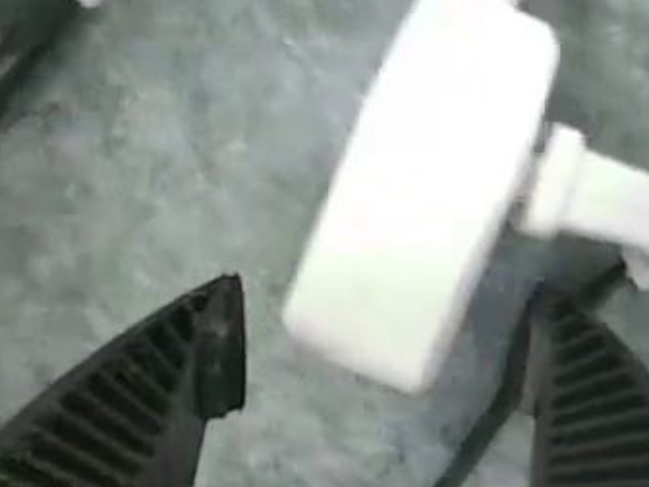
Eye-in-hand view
Input: From the camera, how far is the white plug at (646, 215)?
Output: It's 0.127 meters away.
Input: closer to camera: the spot at (118, 84) or the white socket at (433, 171)?
Output: The white socket at (433, 171) is the nearer one.
Input: The spot at (566, 306) closer than 0.055 meters to the lens? Write 1 for yes and 0 for no.
Output: 0
